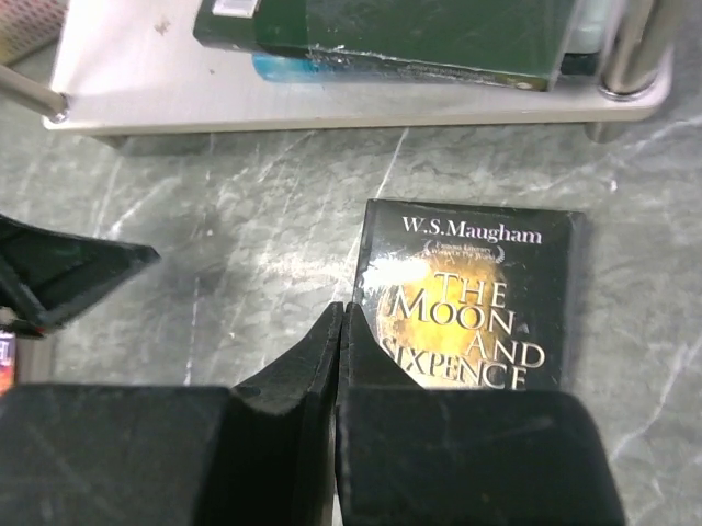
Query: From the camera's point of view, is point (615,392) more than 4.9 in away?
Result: yes
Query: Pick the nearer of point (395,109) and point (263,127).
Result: point (395,109)
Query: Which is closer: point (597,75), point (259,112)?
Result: point (597,75)
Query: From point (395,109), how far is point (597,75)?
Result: about 4.6 in
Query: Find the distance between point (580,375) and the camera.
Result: about 11.0 in
